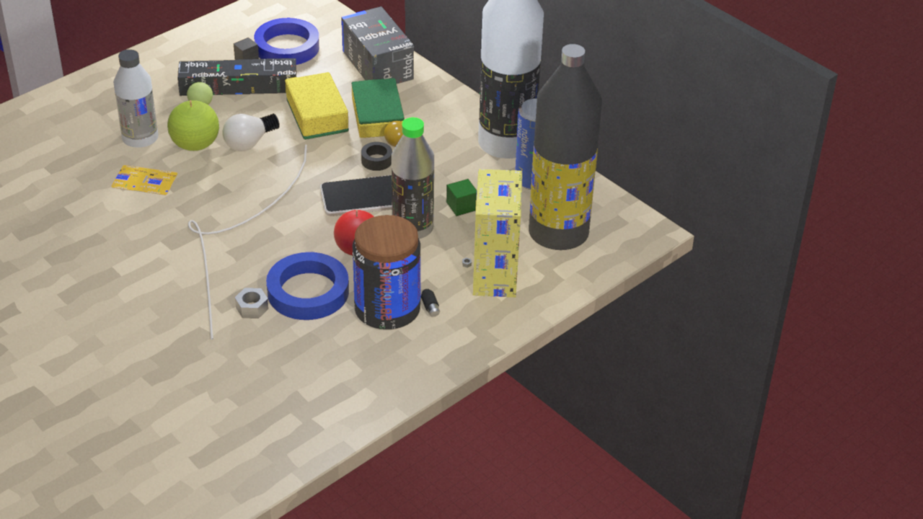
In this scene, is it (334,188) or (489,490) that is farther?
(489,490)

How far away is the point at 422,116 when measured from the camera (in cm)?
248.6

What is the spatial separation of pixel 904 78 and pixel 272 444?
274.2 cm

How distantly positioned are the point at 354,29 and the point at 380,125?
20.5 cm

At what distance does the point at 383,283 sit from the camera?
2064 millimetres

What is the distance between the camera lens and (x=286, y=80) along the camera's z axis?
2482 mm

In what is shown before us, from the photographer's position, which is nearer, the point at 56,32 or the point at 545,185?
the point at 545,185

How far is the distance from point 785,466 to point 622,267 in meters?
1.12

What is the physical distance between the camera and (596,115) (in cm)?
212.0

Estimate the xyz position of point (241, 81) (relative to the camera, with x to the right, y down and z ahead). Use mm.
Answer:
(-347, -281, 2501)

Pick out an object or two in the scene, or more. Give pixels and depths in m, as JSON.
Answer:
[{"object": "sponge", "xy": [316, 105], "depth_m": 2.434}]

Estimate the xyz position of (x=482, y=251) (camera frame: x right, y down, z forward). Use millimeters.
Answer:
(29, -10, 2127)

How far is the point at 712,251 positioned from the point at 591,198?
0.52m

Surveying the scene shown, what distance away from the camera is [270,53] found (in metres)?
2.57

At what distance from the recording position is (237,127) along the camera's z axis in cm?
237.1

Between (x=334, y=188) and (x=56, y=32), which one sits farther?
(x=56, y=32)

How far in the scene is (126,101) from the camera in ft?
7.73

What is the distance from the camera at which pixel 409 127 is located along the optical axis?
2.16m
